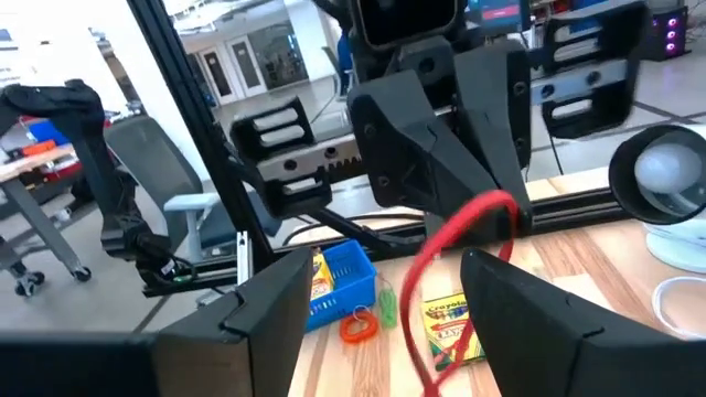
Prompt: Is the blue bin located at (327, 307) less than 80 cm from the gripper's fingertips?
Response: yes

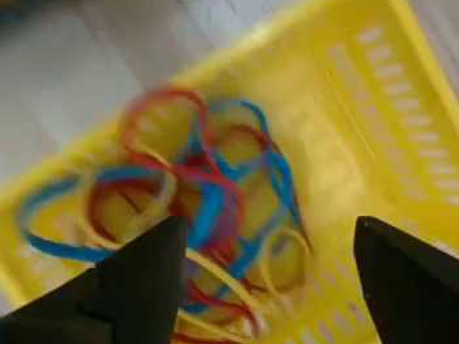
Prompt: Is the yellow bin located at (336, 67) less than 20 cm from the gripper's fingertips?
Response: yes

